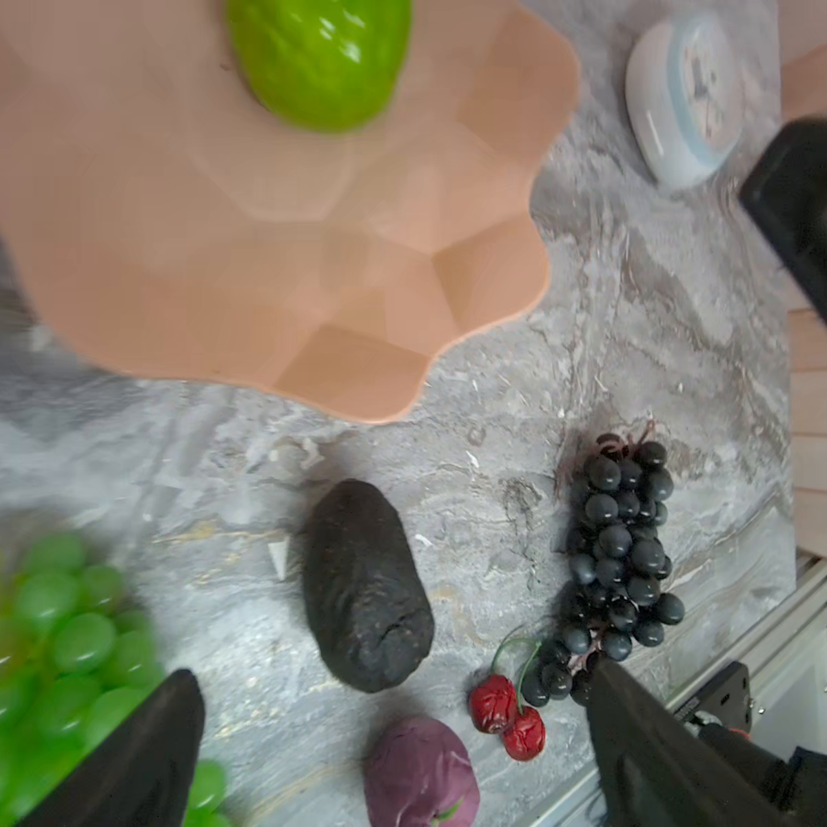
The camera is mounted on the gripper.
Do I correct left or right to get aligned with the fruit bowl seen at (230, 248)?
left
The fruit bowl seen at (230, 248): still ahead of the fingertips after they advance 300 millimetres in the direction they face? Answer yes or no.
no
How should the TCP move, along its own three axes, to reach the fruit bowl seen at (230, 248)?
left 70 millimetres / up 61 millimetres / forward 145 millimetres
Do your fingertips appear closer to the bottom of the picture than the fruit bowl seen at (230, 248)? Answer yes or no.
yes
